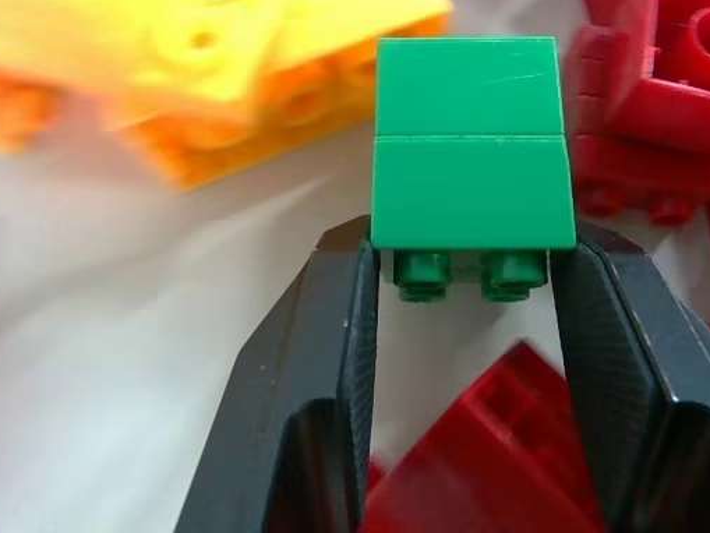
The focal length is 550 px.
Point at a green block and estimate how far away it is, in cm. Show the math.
Position in the image: (442, 85)
Opposite edges: (378, 87), (560, 87)
Size in the image = 560 - 378 = 182 px
Real size: about 3.0 cm
Depth = focal length * real size / size in the image = 550 * 3.0 / 182 = 9.1 cm
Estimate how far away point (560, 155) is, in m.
0.085
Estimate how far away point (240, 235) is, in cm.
11.2
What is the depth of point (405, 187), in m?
0.085
